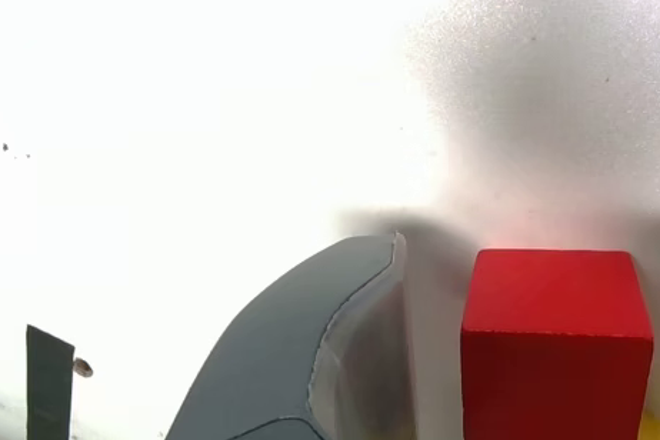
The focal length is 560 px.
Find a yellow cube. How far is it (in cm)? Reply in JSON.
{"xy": [652, 435], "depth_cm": 16.8}
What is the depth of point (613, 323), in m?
0.119
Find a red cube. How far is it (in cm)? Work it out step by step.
Location: (559, 356)
Endpoints: (461, 355), (651, 359)
Size in pixels = √((651 - 461)² + (359 - 355)²) = 190 px
True size ≈ 4.0 cm
Distance = focal length × true size / size in pixels = 560 × 4.0 / 190 = 11.8 cm
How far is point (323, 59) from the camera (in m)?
0.137
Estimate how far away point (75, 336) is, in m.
0.208
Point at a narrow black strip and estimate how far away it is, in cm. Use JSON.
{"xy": [46, 435], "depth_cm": 24.4}
